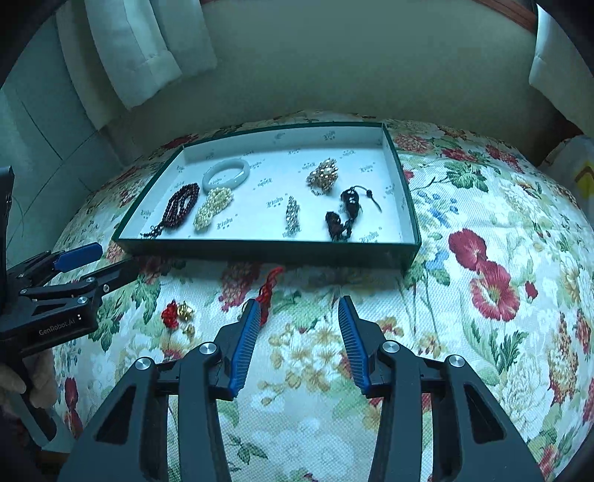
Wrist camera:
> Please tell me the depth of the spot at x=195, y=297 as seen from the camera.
Close to 191 mm.
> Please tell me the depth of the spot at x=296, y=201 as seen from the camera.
Close to 228 mm.
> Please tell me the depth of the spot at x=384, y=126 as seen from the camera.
Close to 257 mm.
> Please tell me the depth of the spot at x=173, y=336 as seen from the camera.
Close to 170 mm.
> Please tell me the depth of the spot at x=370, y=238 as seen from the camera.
Close to 198 mm.
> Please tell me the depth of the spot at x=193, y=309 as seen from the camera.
Close to 184 mm.
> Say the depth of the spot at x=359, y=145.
The camera is 294 mm from the spot at x=359, y=145.
